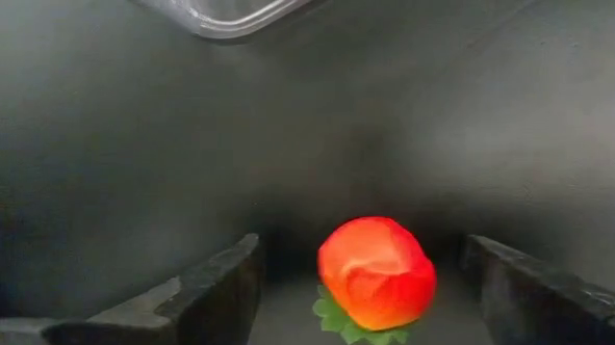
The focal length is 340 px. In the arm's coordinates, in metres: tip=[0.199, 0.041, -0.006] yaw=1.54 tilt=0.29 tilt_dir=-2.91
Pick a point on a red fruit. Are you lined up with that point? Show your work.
Red fruit: at (378, 275)
Where the gripper would land: (367, 249)
Gap right in the image ≈ 0.003 m
Gap up in the image ≈ 0.000 m
Image right, in the arm's axes = (cos(yaw), sin(yaw)) = (cos(1.54), sin(1.54)) = (0.031, 1.000)
Image up, in the arm's axes = (-sin(yaw), cos(yaw)) = (-1.000, 0.031)
Move = gap right × image right + gap up × image up = 0.003 × (0.031, 1.000) + 0.000 × (-1.000, 0.031) = (0.000, 0.003) m
Target = tip + move = (0.199, 0.041) + (0.000, 0.003) = (0.199, 0.044) m
Distance to move = √(0.000² + 0.003²) = 0.003 m
Lined up (within 0.02 m)? 0.003 < 0.02, so yes
